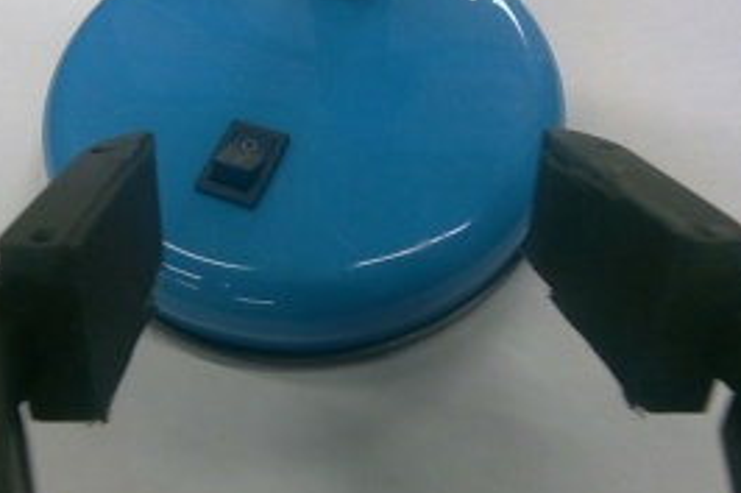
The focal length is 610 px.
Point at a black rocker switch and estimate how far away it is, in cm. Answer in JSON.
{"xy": [235, 174], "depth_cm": 13.9}
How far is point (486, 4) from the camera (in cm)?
16.9
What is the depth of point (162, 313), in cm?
14.0
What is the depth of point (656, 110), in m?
0.177
